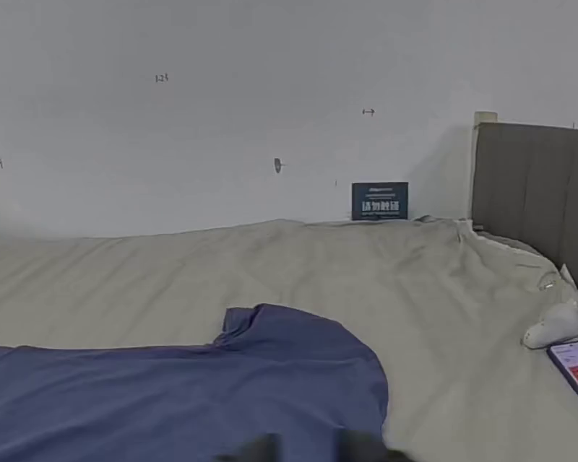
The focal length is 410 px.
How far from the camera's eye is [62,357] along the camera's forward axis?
51.4 cm

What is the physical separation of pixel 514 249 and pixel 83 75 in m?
1.28

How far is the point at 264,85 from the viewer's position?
114.8 cm

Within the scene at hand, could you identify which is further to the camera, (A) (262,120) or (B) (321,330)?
(A) (262,120)

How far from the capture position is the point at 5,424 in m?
0.38

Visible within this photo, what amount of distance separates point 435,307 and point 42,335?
2.100 ft

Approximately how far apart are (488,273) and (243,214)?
747 mm

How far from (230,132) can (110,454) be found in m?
0.98

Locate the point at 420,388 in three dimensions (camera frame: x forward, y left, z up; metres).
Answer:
(0.439, -0.152, -0.183)

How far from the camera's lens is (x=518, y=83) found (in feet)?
3.70

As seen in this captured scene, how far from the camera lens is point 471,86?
1.14m

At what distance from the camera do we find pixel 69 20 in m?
1.08

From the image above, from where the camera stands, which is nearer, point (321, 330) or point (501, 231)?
point (321, 330)

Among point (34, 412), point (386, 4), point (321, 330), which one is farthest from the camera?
point (386, 4)

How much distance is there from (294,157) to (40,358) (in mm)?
882

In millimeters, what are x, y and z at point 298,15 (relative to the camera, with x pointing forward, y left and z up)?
(1093, -19, 626)

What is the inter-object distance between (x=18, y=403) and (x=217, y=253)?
1.924 ft

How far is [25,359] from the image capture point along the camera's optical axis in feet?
1.66

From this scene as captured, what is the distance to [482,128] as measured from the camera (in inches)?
40.90

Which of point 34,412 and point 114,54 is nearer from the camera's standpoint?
point 34,412

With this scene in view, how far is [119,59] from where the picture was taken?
3.678ft

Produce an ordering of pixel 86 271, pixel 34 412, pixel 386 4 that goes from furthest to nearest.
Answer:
pixel 386 4
pixel 86 271
pixel 34 412

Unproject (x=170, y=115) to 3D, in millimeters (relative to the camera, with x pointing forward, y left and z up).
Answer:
(1168, 352, 344)
